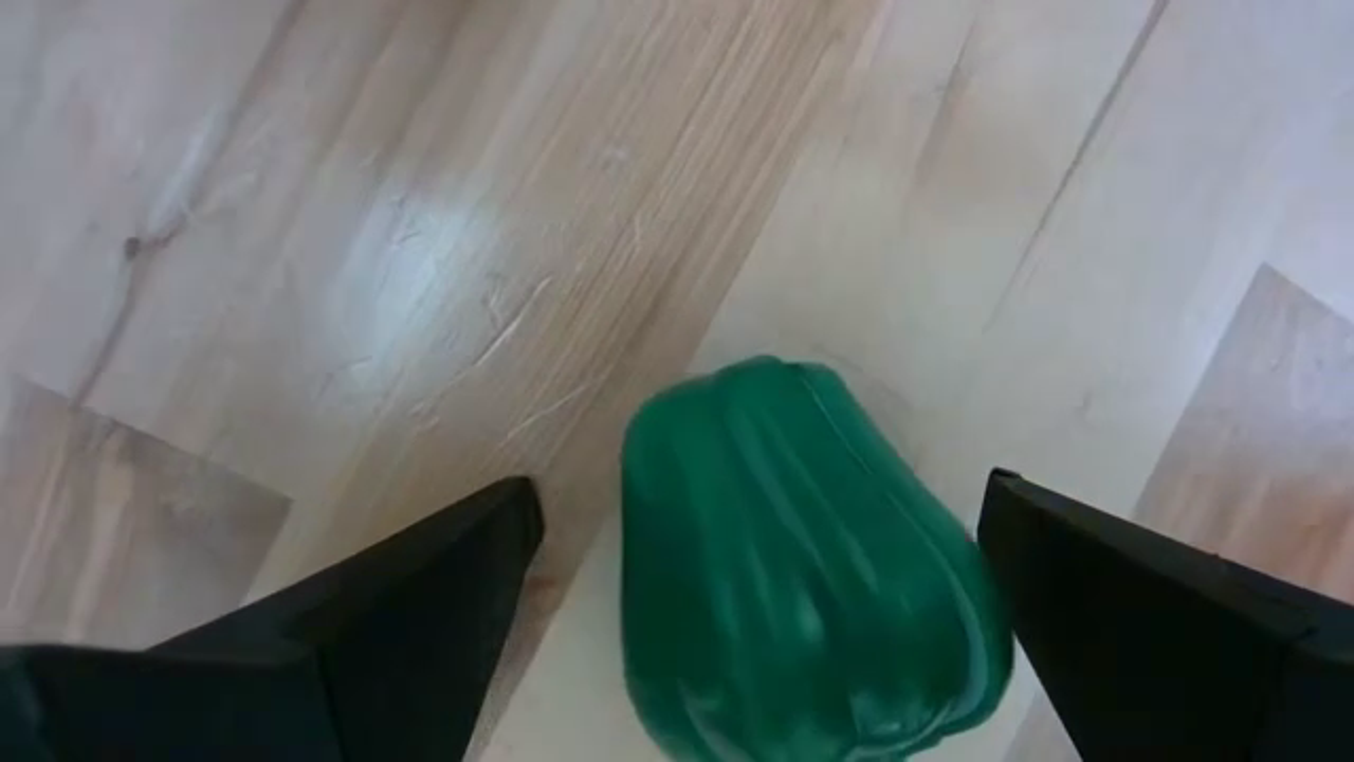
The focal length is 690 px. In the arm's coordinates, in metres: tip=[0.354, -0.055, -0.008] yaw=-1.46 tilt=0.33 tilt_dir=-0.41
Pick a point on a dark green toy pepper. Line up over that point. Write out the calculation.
Dark green toy pepper: pixel (815, 559)
Where the gripper would land: (747, 507)
Gap right in the image ≈ 0.002 m
Gap up in the image ≈ 0.001 m
Image right, in the arm's axes = (cos(yaw), sin(yaw)) = (cos(-1.46), sin(-1.46)) = (0.111, -0.994)
Image up, in the arm's axes = (-sin(yaw), cos(yaw)) = (0.994, 0.111)
Move = gap right * image right + gap up * image up = 0.002 * (0.111, -0.994) + 0.001 * (0.994, 0.111) = (0.001, -0.002) m
Target = tip + move = (0.354, -0.055) + (0.001, -0.002) = (0.355, -0.057) m
Length of the move = sqrt(0.001^2 + (-0.002)^2) = 0.002 m
Lined up to begin with (within 0.02 m)? 0.002 < 0.02, so yes
